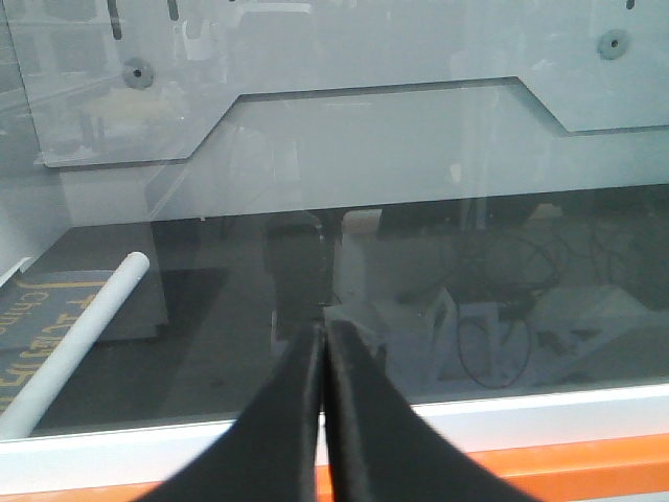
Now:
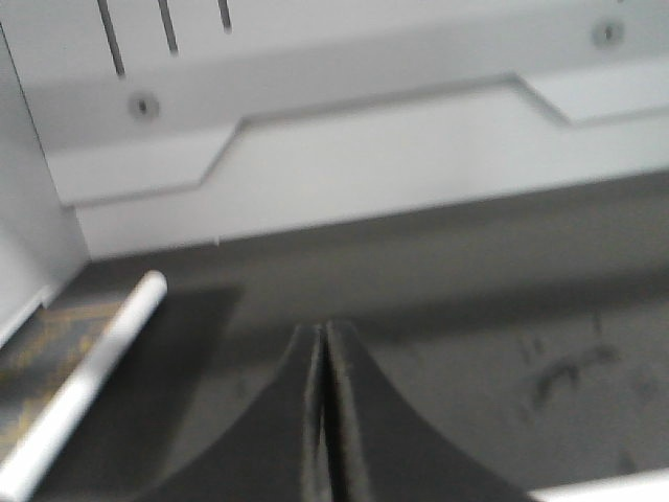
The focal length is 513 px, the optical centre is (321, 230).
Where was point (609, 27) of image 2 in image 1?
[615, 41]
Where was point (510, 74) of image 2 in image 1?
[513, 76]
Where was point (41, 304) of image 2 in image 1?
[18, 269]
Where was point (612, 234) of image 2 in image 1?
[596, 247]
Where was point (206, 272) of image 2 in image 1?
[191, 250]
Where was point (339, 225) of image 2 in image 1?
[327, 212]
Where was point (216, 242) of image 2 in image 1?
[203, 217]
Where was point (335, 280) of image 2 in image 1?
[321, 271]
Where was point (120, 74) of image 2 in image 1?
[117, 39]
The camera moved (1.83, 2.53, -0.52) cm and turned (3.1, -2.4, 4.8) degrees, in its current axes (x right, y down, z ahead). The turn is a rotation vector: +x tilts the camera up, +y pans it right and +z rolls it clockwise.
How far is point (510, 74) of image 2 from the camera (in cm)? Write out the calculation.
Match in image 1: (513, 76)
Lens distortion: small
Without the rotation = (513, 76) rotated by (-3.1, 2.4, -4.8) degrees = (522, 87)
Shift in y = 87 - 74 = 13 px
Pixels from centre = 87 - 230 = -143 px
Depth = (focal length * move down - pixels from centre * move ahead) / shift = (513 * 2.53 - (-143) * (-0.52)) / 13 = (1297.89 - 74.36) / 13 = 1223.53 / 13 = 94.1 cm
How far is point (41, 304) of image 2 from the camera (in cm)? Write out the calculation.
Match in image 1: (18, 269)
Lens distortion: small
Without the rotation = (18, 269) rotated by (-3.1, 2.4, -4.8) degrees = (50, 320)
Shift in y = 320 - 304 = 16 px
Pixels from centre = 320 - 230 = 90 px
Depth = (focal length * move down - pixels from centre * move ahead) / shift = (513 * 2.53 - 90 * (-0.52)) / 16 = (1297.89 - (-46.8)) / 16 = 1344.69 / 16 = 84.0 cm
